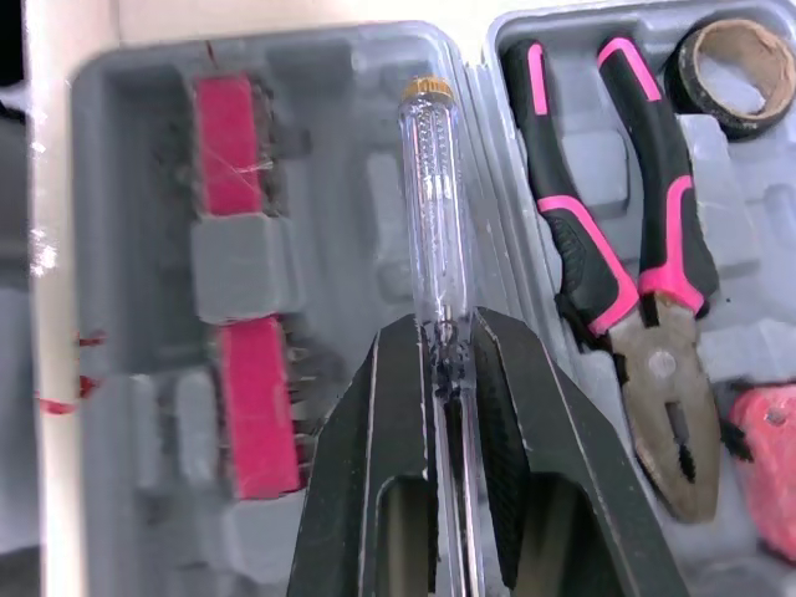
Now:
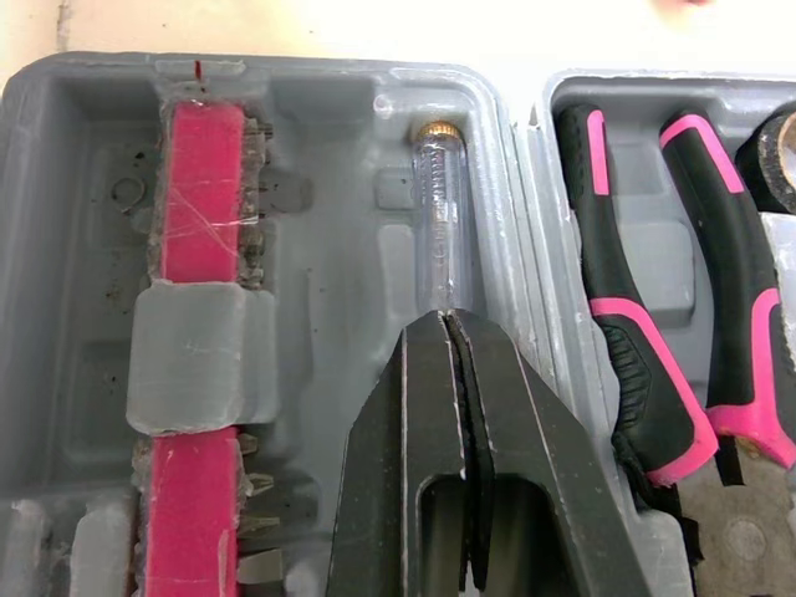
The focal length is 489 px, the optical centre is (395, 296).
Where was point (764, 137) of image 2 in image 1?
[683, 50]
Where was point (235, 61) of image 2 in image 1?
[237, 41]
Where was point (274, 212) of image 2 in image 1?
[283, 157]
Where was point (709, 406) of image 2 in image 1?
[638, 273]
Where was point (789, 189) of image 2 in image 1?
[703, 93]
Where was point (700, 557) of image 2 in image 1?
[627, 379]
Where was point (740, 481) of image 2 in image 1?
[657, 324]
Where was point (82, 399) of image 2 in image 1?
[162, 311]
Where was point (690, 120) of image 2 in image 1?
[616, 43]
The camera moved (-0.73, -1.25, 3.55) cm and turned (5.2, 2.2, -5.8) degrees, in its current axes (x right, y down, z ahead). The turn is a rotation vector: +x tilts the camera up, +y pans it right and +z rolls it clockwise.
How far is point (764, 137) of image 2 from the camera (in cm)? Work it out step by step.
Same point in image 1: (683, 50)
Lens distortion: small
Corrected for the turn = (683, 50) rotated by (-5.2, -2.2, 5.8) degrees = (668, 135)
Parallax in x = 668 - 764 = -96 px
Pixels from centre = 668 - 395 = 273 px
Depth = (focal length * move right - pixels from centre * move ahead) / parallax = (489 * (-0.73) - 273 * 3.55) / (-96) = (-356.97 - 969.15) / (-96) = -1326.12 / (-96) = 13.8 cm
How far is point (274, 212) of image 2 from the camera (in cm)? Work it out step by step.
Same point in image 1: (283, 157)
Lens distortion: small
Corrected for the turn = (283, 157) rotated by (-5.2, -2.2, 5.8) degrees = (278, 192)
Parallax in y = 192 - 212 = -20 px
Pixels from centre = 192 - 296 = -104 px
Depth = (focal length * move down - pixels from centre * move ahead) / parallax = (489 * (-1.25) - (-104) * 3.55) / (-20) = (-611.25 - (-369.2)) / (-20) = -242.05 / (-20) = 12.1 cm
